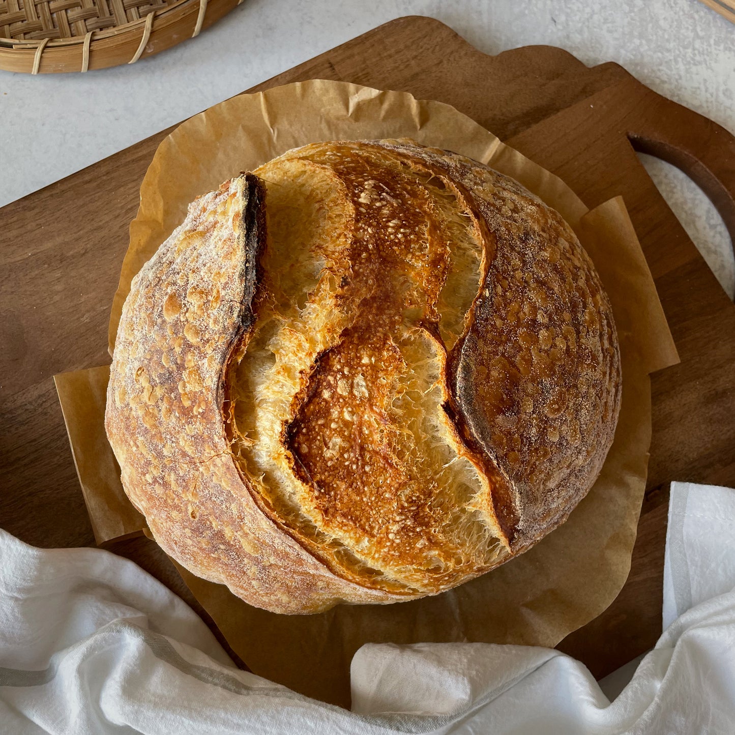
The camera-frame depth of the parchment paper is 53.3 centimeters.
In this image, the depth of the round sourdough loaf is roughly 43.0 centimeters.
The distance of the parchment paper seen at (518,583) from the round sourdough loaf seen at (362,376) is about 16.6 centimeters.
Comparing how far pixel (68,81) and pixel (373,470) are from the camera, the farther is pixel (68,81).
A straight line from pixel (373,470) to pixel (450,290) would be 8.3 centimeters long.
